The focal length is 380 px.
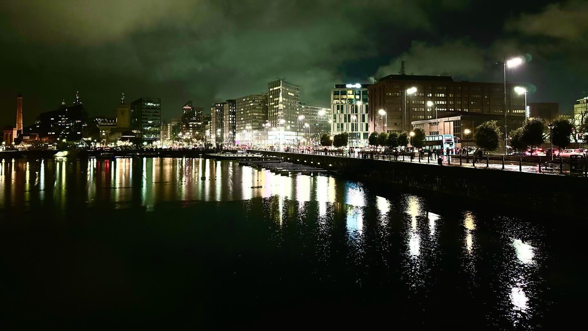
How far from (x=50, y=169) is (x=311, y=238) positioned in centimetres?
7593

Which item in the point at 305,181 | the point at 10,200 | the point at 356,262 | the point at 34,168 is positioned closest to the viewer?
the point at 356,262

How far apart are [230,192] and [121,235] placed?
19.0 metres

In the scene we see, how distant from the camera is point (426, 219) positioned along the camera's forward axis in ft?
80.8

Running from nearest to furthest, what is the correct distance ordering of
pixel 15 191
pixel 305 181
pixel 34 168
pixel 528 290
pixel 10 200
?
pixel 528 290
pixel 10 200
pixel 15 191
pixel 305 181
pixel 34 168

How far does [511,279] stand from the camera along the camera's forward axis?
542 inches

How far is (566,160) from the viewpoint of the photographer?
93.4 feet

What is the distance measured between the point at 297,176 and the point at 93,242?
40.7m

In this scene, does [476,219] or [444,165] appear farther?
[444,165]

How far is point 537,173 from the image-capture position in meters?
24.9

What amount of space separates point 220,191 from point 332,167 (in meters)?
31.5

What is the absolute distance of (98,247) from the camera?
18.0 meters

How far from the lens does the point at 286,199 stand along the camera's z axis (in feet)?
111

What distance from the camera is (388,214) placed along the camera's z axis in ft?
87.1

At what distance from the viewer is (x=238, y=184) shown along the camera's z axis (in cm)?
4728

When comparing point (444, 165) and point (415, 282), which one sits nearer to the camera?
point (415, 282)

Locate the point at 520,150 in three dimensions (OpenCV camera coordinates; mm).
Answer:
(34197, -2220, 57125)

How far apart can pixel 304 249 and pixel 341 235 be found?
338 cm

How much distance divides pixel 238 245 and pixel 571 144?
8286 cm

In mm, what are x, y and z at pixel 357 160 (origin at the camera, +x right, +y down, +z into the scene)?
(9594, -674, 56781)

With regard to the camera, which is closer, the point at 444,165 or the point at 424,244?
the point at 424,244

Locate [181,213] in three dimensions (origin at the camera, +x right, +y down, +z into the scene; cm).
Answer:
(-806, 341, 2698)

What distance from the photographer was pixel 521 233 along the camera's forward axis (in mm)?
20609
